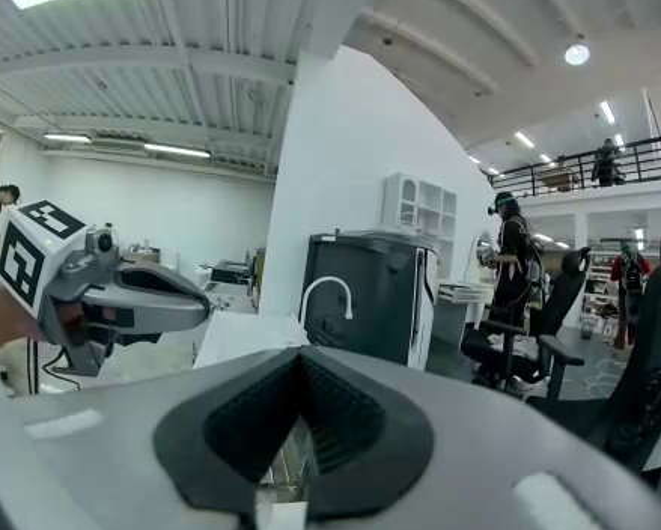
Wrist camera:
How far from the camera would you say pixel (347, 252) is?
115.8cm or so.
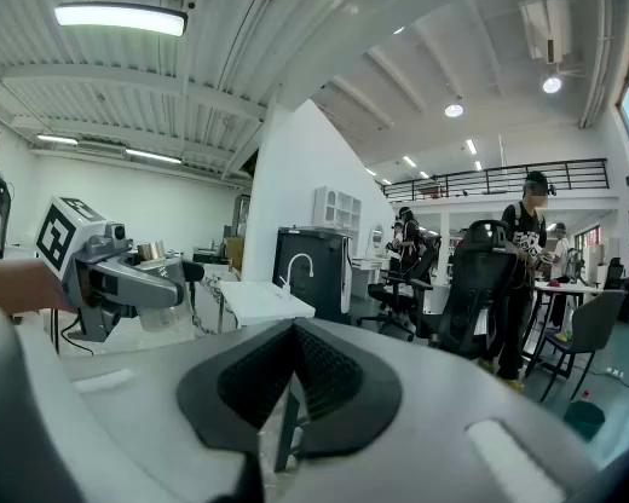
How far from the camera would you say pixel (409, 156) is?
581.0cm or so.
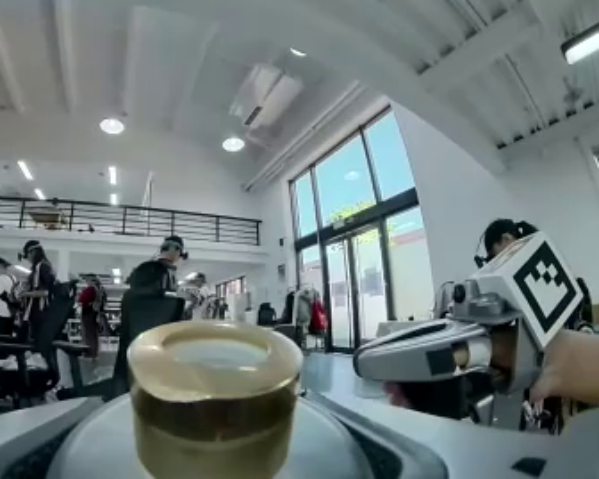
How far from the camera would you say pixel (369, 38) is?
164.6cm or so.
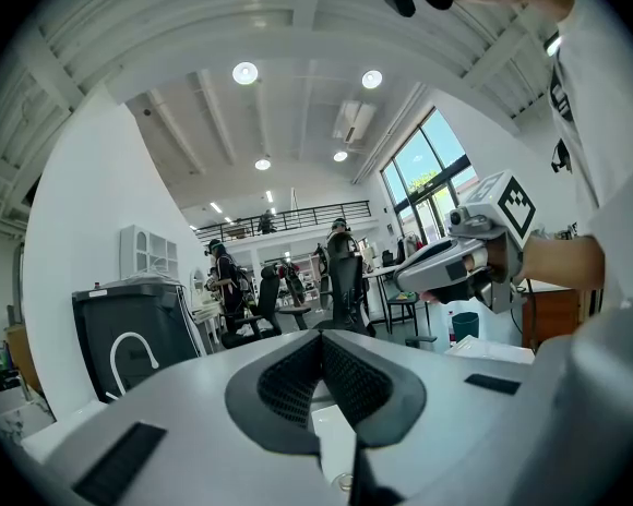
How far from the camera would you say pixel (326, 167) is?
634.2cm or so.
